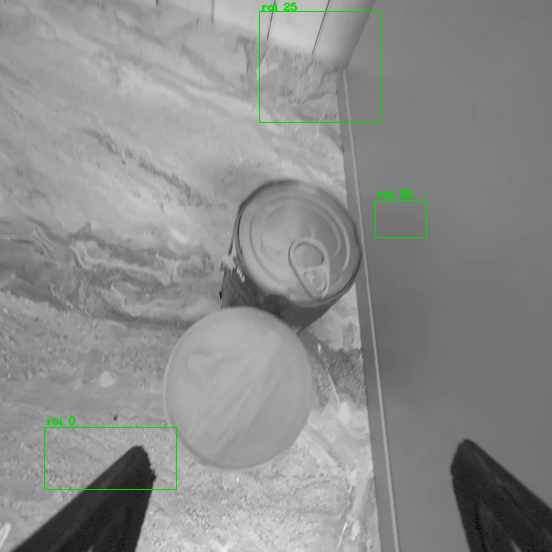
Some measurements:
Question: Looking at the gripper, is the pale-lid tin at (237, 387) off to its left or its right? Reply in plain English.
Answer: Left, judging by the image.

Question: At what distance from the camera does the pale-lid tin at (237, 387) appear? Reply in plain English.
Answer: I'd say 15.4 cm.

